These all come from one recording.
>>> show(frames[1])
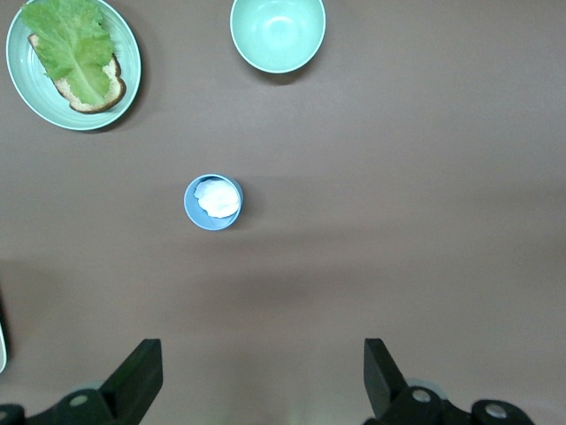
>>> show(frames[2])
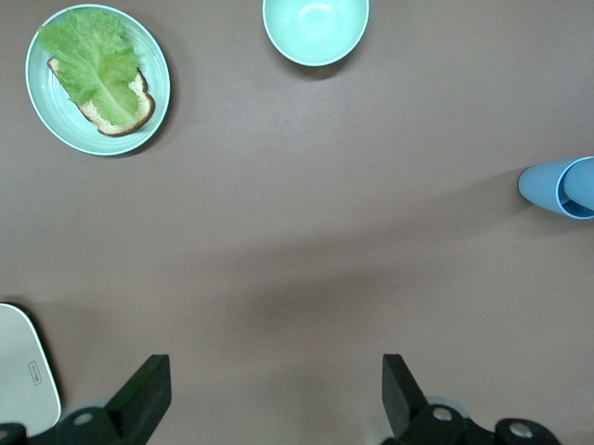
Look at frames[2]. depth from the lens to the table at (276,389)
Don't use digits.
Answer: Sixty-one centimetres.
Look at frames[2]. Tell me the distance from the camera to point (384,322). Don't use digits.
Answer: Fifty-eight centimetres.
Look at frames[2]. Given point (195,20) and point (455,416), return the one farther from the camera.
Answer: Point (195,20).
